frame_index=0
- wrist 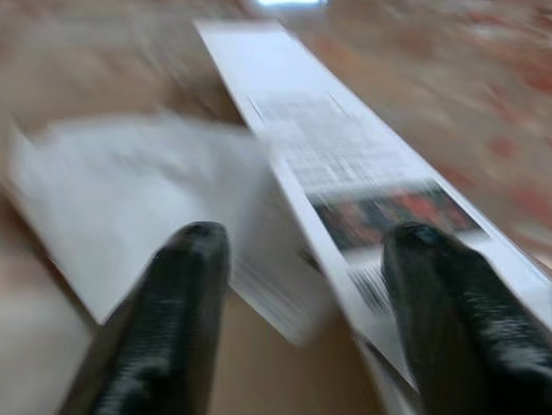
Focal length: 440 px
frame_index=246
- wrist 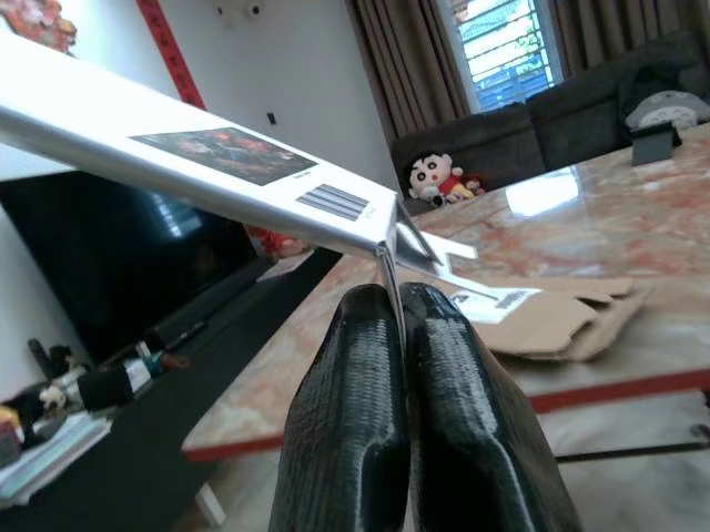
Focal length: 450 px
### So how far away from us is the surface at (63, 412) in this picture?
The depth is 118.9 centimeters.

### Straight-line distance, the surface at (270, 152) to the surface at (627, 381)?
Roughly 29.2 centimeters.

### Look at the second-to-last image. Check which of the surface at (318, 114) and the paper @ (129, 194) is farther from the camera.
Farther: the surface at (318, 114)

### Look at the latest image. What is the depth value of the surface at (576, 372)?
I'd estimate 32.7 centimeters.

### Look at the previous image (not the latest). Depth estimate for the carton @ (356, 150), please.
It's about 17.7 centimeters away.

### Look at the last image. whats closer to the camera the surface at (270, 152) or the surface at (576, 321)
The closer one is the surface at (270, 152).

